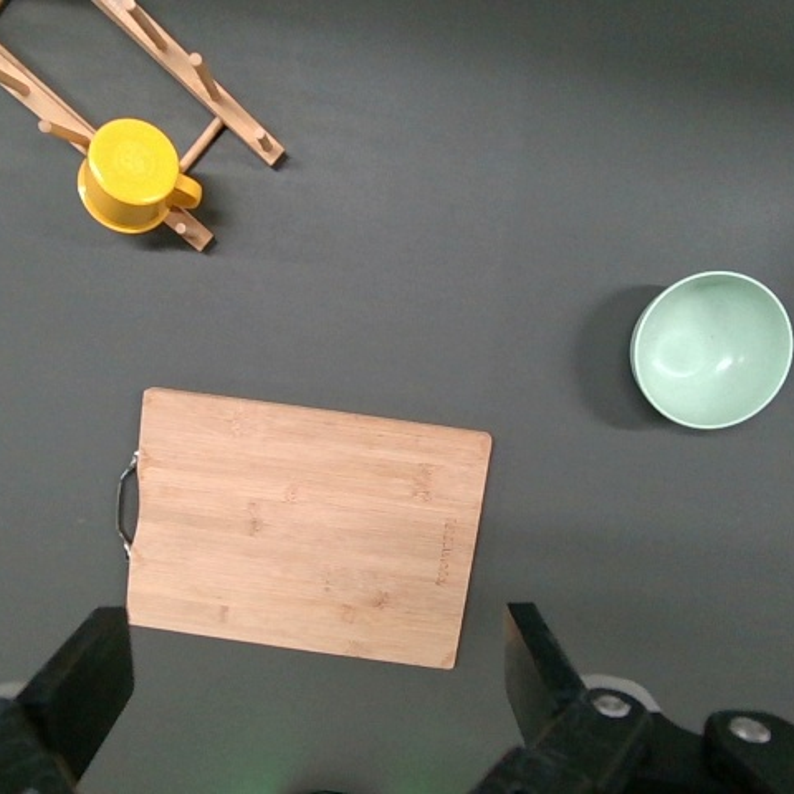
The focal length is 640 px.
- how wide would u say the cutting board @ [298, 528] is
Measure in millimeters.
- 326 millimeters or so.
- In this picture, how far from the camera is the cutting board @ [298, 528] in millimeters?
- Looks like 618 millimeters.
